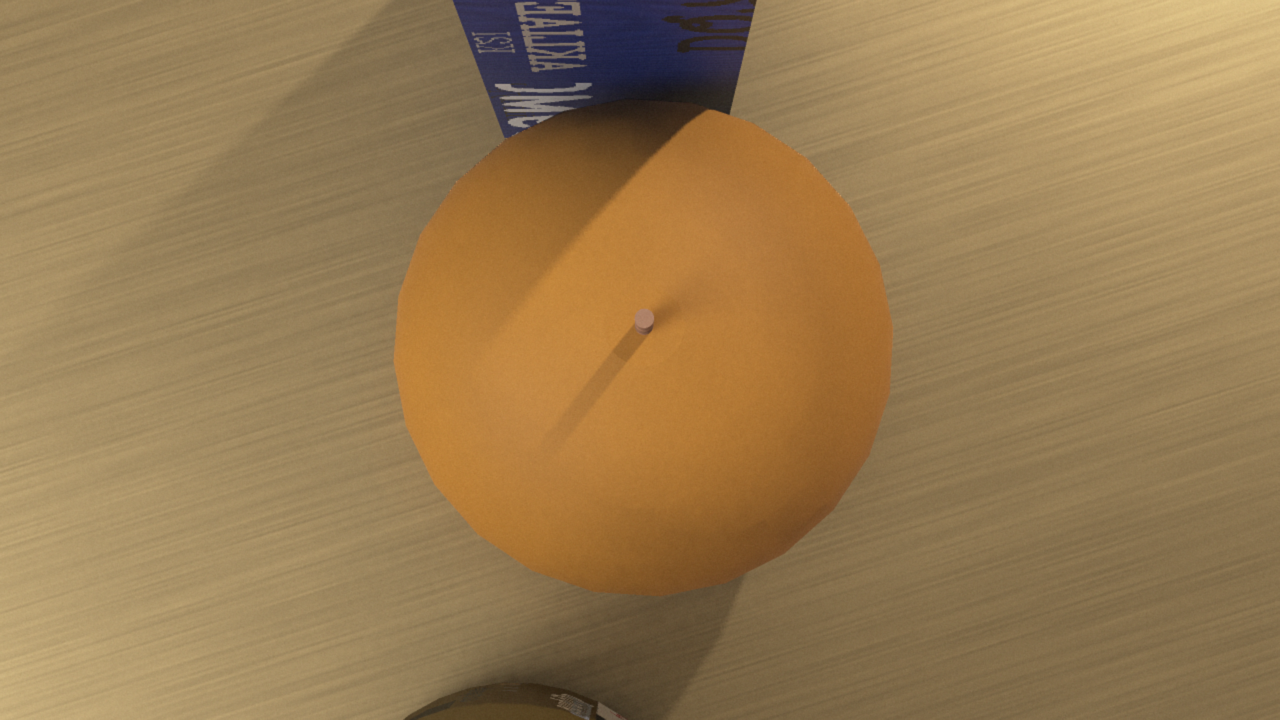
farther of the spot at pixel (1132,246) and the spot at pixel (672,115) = spot at pixel (1132,246)
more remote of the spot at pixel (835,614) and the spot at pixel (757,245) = spot at pixel (835,614)
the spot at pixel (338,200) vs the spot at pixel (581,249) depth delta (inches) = 3
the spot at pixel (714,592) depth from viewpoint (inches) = 12
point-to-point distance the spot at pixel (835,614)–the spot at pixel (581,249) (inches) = 4
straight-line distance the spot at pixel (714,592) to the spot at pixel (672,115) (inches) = 4
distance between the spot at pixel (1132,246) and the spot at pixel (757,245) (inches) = 4
